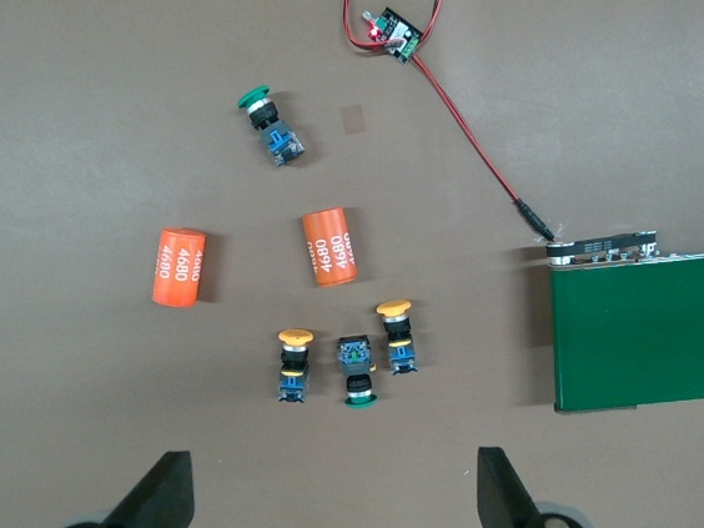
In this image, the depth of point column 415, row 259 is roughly 0.550 m.
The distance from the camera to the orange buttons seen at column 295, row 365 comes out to 0.540 m.
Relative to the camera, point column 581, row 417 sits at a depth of 0.561 m.
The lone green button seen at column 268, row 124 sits 0.507 m from the camera.
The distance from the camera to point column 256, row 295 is 0.566 m.
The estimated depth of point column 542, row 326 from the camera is 0.550 m.
